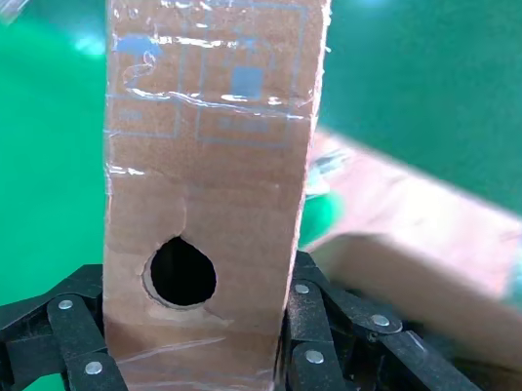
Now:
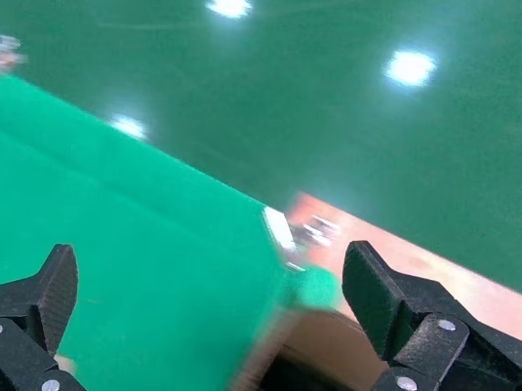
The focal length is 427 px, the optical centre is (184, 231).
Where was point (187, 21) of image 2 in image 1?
out of view
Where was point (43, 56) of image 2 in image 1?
out of view
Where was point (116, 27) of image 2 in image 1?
out of view
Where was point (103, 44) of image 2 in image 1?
out of view
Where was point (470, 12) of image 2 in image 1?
out of view
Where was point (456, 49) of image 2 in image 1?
out of view
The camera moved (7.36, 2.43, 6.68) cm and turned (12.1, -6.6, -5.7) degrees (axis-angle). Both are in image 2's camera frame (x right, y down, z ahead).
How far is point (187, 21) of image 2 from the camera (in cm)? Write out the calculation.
In image 1: out of view, so can't triangulate
Depth by eye ≈ 54.4 cm
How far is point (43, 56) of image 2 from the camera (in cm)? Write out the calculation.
In image 1: out of view, so can't triangulate
Depth by eye ≈ 55.6 cm
